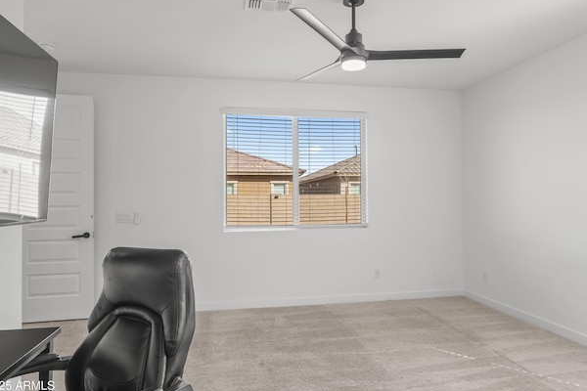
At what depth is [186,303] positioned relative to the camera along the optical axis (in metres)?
1.51

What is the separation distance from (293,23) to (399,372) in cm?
278

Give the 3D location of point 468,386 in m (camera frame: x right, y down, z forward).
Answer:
(1.18, 1.29, 2.55)

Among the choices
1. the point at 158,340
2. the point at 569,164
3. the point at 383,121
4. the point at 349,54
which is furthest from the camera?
the point at 383,121

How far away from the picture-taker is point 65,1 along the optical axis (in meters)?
2.66

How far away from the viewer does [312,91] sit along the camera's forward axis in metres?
4.64

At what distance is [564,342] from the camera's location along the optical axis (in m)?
3.33

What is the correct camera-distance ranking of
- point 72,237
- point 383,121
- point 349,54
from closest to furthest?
point 349,54, point 72,237, point 383,121

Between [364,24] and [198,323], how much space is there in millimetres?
3216

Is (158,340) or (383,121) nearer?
(158,340)

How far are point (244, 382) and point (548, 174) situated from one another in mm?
3324

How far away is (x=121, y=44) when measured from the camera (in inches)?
133

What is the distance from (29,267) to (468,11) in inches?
184

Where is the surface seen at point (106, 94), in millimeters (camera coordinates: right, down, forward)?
(-2052, -1110, 4191)

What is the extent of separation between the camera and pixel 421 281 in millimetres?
4830

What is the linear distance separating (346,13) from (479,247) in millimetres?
3275

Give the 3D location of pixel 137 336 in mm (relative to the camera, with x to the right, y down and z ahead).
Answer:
(-627, 568, 1534)

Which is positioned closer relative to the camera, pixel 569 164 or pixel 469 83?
pixel 569 164

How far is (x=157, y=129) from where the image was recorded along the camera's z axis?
14.1 ft

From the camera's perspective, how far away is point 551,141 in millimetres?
3598

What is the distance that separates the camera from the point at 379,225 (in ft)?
15.6

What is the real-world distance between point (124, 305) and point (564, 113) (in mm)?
3875

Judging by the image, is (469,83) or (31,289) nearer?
(31,289)
